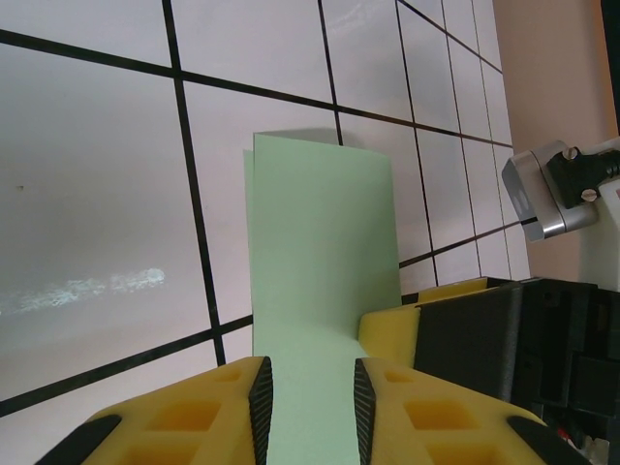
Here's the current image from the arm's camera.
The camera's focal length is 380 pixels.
Operator: Give the depth of the spot at pixel <595, 127> relative to the camera. Answer in mm. Just the number.
Robot: 511
Operator: The spot at pixel <431, 241> — depth? Answer in mm. Just the number.
Robot: 298
Operator: I want to know how far the sheet located at <320, 252> is from the camera. Answer in mm. Just the number.
Robot: 196
Operator: The spot at pixel <65, 47> is how far from the camera? Answer in mm. Just the number.
Robot: 118
Operator: depth from camera for the spot at pixel <178, 95>
Answer in mm. Just the number.
Robot: 146
Operator: At what distance from the camera does the spot at pixel <71, 171> appear? Answer in mm. Just the number.
Robot: 116
Operator: What distance is the spot at pixel <293, 93> from the camera at? Answer in mm. Just the number.
Robot: 194
